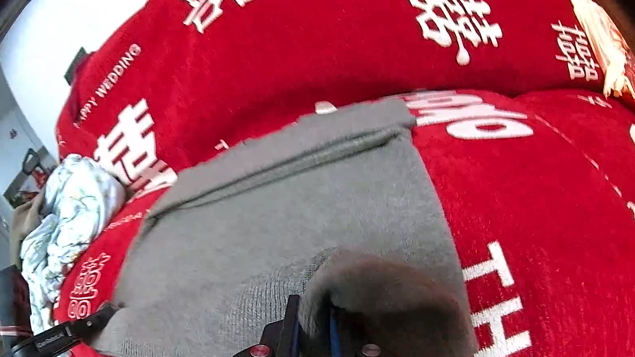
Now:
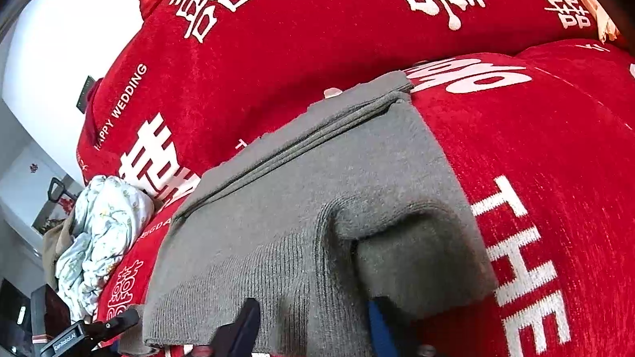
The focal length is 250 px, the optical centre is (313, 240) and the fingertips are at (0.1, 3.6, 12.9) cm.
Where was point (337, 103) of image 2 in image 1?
[333, 125]
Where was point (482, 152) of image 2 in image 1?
[479, 213]
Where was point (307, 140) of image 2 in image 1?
[299, 162]
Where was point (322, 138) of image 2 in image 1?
[314, 162]
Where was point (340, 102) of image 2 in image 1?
[336, 125]
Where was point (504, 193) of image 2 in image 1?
[495, 261]
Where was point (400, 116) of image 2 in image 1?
[400, 155]
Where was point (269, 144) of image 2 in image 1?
[255, 155]
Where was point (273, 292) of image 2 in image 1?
[256, 337]
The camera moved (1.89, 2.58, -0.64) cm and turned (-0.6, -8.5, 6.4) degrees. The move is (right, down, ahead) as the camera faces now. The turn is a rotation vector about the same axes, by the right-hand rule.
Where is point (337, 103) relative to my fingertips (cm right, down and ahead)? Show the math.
Same point in image 1: (333, 125)
Lens distortion: too large to triangulate
Estimated depth: about 28.3 cm
Right of the camera: about 3.1 cm
Down from the camera: about -17.5 cm
From the fingertips = (right, down, depth) - fingertips = (3.1, -17.5, 28.3) - (0.1, 3.6, 12.9) = (3.0, -21.1, 15.4) cm
Would the fingertips close on that exact spot? no
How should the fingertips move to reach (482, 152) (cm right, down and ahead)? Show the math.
Same point in image 1: (479, 213)
Lens distortion: too large to triangulate
Estimated depth: about 13.7 cm
Right of the camera: about 11.8 cm
Down from the camera: about -6.2 cm
From the fingertips = (right, down, depth) - fingertips = (11.8, -6.2, 13.7) - (0.1, 3.6, 12.9) = (11.7, -9.8, 0.8) cm
Would the fingertips close on that exact spot? no
